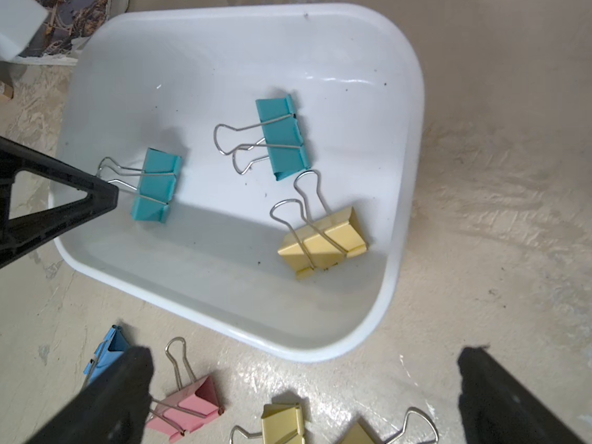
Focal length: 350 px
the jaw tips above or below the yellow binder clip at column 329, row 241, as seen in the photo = below
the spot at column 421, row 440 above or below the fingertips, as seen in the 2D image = below
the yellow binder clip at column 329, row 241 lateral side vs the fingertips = right
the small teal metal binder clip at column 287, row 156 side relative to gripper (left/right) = left
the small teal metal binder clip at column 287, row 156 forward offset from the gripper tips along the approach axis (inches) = 6
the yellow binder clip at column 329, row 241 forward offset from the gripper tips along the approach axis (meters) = 0.11
